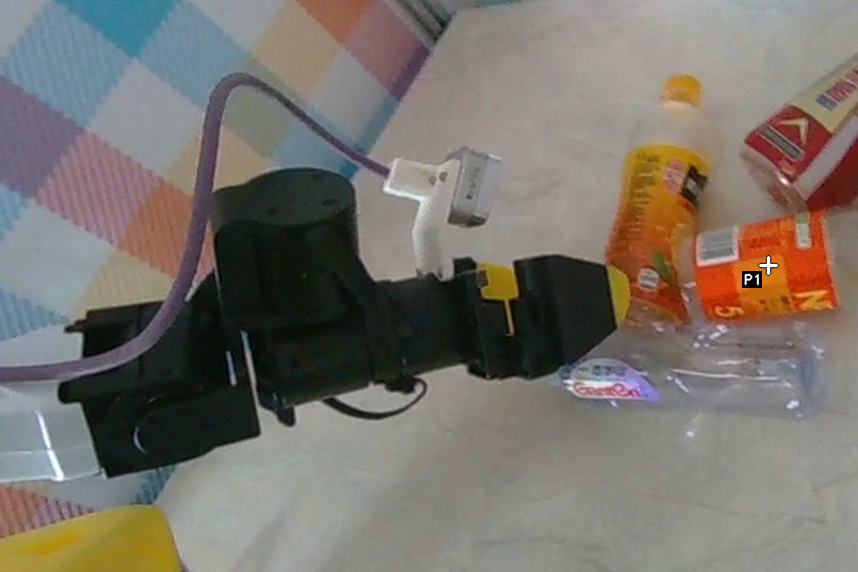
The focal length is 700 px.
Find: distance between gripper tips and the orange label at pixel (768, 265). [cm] ~34.4 cm.
